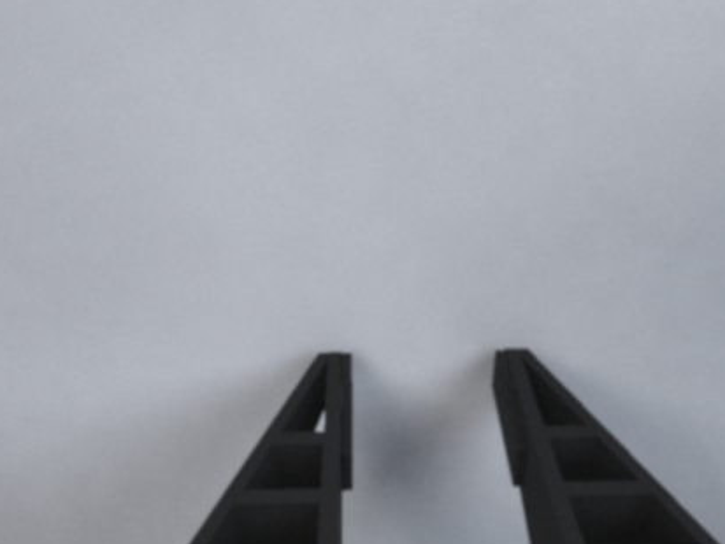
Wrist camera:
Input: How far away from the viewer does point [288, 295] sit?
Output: That's 12.8 cm.
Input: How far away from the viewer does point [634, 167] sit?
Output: That's 11.2 cm.
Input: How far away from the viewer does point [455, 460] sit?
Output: That's 14.9 cm.
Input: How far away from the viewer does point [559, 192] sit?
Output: That's 11.5 cm.
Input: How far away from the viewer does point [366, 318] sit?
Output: That's 13.0 cm.
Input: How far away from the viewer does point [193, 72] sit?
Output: That's 10.6 cm.
